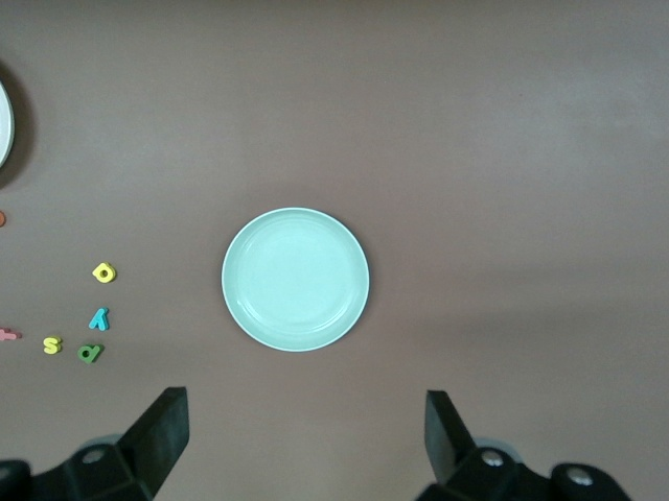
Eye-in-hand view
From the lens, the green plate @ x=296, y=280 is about 57 cm away.
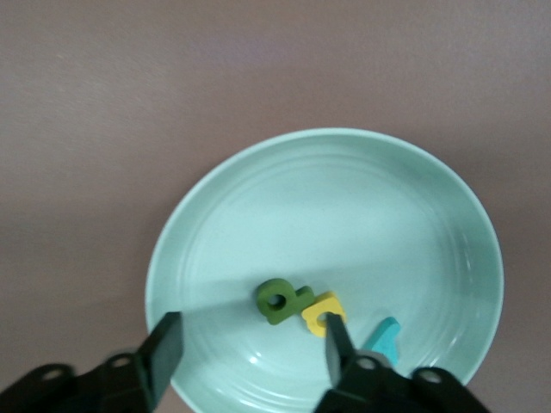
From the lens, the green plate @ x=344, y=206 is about 19 cm away.
